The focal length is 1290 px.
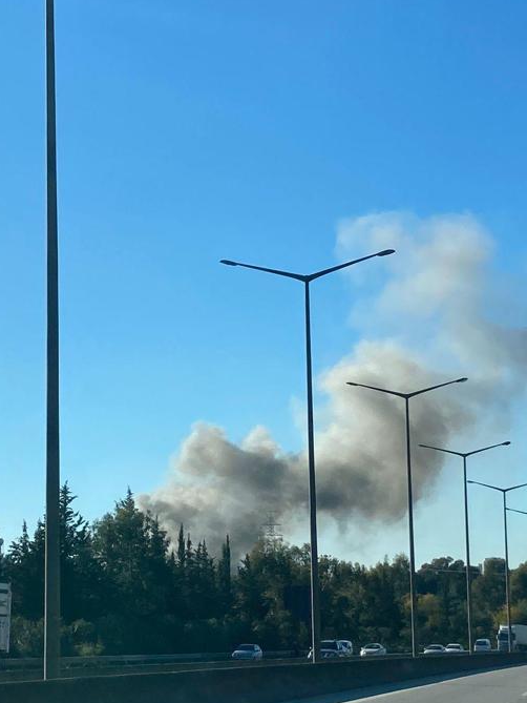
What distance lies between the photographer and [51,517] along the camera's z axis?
19464mm

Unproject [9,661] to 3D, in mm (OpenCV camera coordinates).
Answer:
(-9151, 11183, 45958)

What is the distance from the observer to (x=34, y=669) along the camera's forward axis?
4384 cm

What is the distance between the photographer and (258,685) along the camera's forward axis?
27926 mm

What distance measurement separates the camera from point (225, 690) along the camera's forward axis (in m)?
25.6

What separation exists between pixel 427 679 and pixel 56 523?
29.3 m

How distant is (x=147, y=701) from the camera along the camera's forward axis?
71.0ft

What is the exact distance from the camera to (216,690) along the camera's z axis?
82.4 ft

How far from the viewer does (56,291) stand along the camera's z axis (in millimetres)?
20339

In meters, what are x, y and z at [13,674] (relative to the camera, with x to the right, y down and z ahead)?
(-7.83, 10.08, 39.80)

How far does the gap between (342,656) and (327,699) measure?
46.1 m

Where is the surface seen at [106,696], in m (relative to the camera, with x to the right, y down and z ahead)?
(-2.45, 5.38, 19.92)

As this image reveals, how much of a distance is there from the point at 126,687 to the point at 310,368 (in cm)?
1846

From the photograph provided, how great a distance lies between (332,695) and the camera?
33252 mm

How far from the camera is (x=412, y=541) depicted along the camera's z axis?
54163 millimetres
